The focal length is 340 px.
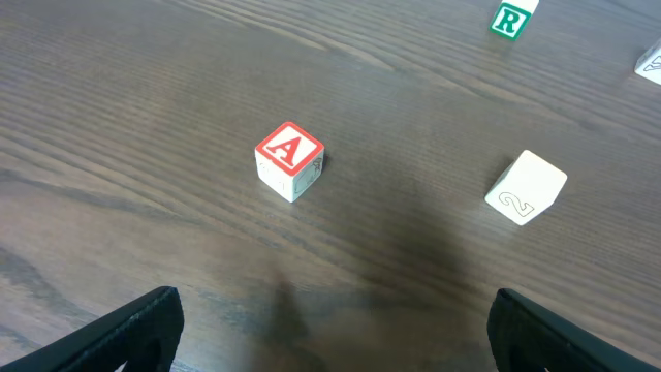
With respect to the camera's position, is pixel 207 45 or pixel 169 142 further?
pixel 207 45

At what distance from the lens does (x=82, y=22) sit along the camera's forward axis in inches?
10.93

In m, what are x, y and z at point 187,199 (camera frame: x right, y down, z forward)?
(-0.089, 0.008, 0.205)

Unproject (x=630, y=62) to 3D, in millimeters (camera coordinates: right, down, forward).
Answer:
(295, -123, 329)

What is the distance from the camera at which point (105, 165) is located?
0.694ft

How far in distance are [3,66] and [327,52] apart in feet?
0.80

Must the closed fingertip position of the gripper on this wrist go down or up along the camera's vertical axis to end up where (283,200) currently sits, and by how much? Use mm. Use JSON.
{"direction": "up", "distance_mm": 25}

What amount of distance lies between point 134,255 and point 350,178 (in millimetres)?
136

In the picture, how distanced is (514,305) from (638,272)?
0.20 metres

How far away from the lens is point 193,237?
0.637ft

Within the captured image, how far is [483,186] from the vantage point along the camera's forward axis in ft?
0.77

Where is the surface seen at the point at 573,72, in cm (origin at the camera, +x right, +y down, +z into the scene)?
(22.6, -10.7, 31.2)

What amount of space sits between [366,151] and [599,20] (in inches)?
13.22

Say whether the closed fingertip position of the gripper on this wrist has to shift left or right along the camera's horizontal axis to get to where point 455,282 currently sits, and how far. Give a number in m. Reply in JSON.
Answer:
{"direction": "right", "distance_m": 0.073}

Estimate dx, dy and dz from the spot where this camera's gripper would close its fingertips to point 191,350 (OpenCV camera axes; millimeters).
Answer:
(-69, 47, 69)

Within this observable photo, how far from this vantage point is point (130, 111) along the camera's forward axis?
235mm

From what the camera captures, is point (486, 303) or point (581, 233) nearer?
point (486, 303)

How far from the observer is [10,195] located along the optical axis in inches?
7.68

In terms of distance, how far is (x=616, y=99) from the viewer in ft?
0.98

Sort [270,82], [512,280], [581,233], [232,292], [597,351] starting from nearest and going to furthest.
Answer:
[597,351], [232,292], [512,280], [581,233], [270,82]

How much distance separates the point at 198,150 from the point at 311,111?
86 millimetres

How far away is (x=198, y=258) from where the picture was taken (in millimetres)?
188

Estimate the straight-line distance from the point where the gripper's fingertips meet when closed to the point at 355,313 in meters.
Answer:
0.09

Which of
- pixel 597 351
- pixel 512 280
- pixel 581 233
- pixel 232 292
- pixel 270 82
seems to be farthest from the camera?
pixel 270 82

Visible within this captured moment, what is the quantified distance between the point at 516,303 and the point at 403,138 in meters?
0.18

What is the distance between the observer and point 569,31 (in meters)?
0.35

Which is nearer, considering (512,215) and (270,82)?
(512,215)
